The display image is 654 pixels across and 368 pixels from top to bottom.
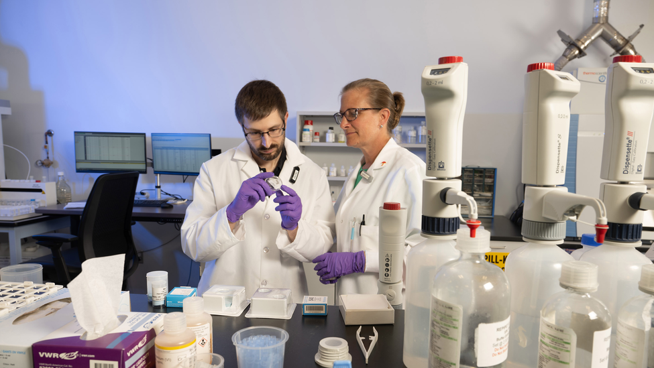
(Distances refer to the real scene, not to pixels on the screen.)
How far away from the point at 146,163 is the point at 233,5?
1648mm

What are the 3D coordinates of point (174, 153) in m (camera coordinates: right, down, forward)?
(-1.35, -0.27, 3.33)

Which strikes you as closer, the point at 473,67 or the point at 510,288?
the point at 510,288

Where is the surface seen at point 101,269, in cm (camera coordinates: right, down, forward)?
(-40, 15, 67)

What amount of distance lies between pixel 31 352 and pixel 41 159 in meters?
3.91

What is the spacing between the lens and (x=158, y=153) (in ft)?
11.0

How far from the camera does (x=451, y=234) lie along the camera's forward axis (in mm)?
681

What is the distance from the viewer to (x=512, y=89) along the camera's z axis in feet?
10.5

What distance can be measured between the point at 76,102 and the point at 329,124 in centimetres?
248

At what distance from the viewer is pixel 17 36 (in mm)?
3682

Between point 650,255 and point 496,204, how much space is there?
248 cm

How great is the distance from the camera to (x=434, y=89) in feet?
2.15

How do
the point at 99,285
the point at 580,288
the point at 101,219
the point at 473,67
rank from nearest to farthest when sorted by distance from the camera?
the point at 580,288, the point at 99,285, the point at 101,219, the point at 473,67

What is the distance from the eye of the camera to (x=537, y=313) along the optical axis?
2.08 ft

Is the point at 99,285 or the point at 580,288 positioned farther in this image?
the point at 99,285

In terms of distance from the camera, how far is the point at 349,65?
338 centimetres

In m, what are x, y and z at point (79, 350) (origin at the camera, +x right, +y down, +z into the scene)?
(-0.42, 0.28, 0.63)

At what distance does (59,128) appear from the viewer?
3705 millimetres

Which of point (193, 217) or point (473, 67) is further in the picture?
point (473, 67)

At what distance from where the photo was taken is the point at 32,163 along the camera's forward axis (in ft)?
12.4

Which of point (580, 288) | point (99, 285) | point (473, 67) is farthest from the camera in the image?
point (473, 67)

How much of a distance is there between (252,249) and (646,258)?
133 centimetres

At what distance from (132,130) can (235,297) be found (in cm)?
312
